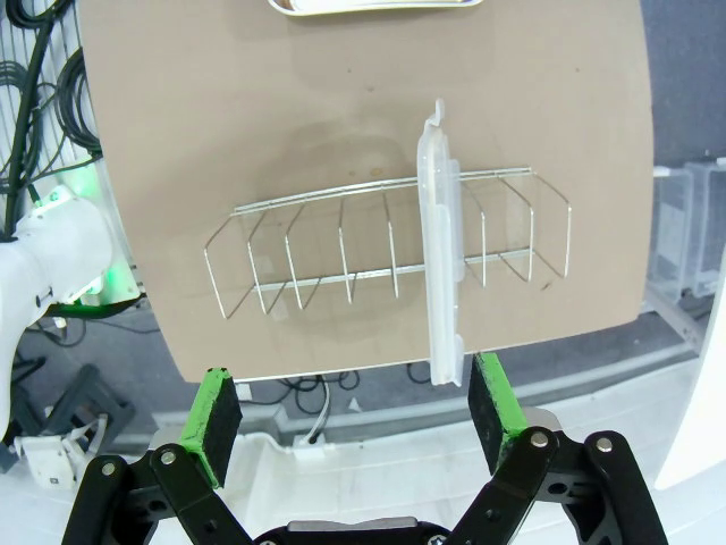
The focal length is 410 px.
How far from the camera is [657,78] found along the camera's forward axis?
1.04 metres

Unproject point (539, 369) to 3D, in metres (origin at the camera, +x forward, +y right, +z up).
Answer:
(1.549, 0.715, -0.356)

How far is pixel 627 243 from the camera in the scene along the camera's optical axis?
40.5 centimetres

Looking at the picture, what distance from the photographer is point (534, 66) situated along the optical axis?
0.33m

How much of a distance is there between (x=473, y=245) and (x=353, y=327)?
15.6 cm

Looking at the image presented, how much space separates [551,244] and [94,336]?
177.4 cm

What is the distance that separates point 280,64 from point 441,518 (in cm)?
134.3

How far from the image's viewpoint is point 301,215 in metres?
0.40

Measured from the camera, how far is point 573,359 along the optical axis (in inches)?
60.20

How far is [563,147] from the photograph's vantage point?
1.198 ft

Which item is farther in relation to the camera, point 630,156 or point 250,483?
point 250,483

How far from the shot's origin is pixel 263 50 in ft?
1.09

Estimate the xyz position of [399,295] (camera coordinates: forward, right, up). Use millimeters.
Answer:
(436, 39, -15)

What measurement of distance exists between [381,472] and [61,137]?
1427 millimetres

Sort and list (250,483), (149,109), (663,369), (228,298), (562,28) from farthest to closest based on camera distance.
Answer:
1. (663,369)
2. (250,483)
3. (228,298)
4. (149,109)
5. (562,28)

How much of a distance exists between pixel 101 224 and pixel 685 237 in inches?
66.79

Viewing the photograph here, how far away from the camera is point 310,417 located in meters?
1.66

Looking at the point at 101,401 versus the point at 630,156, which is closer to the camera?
the point at 630,156

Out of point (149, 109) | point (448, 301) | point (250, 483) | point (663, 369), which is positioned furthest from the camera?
point (663, 369)

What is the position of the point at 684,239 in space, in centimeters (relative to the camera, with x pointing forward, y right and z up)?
(117.3, 116.9, 15.5)

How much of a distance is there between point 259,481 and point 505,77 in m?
1.49

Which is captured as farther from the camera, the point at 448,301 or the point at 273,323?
the point at 273,323

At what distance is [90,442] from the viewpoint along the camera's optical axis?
1.43 meters
